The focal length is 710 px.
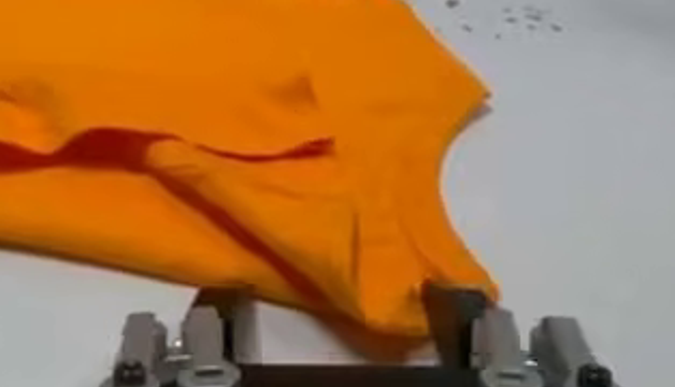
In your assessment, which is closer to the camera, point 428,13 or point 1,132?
point 1,132

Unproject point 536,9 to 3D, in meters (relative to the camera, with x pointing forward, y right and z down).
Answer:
(0.482, 0.135, -0.125)

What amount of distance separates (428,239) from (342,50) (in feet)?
0.528

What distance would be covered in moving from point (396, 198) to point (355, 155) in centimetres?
3.2

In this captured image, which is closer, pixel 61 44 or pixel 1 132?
pixel 1 132

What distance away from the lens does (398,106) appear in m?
0.341

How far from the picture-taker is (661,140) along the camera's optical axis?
1.158 ft

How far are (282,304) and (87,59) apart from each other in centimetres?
18.8

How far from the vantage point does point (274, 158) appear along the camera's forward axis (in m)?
0.290

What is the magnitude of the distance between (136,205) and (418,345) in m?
0.112

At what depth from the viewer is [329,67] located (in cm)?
36.8

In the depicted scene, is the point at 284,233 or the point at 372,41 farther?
the point at 372,41

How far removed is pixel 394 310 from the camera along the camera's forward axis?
24.3 centimetres

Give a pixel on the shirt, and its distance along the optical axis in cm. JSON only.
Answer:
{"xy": [145, 99], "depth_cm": 30.3}

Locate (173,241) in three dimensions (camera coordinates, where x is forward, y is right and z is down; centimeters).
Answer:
(24.3, -5.6, 1.6)

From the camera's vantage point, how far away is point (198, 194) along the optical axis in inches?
10.36

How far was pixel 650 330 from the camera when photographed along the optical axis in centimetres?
24.6

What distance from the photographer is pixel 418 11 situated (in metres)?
0.454
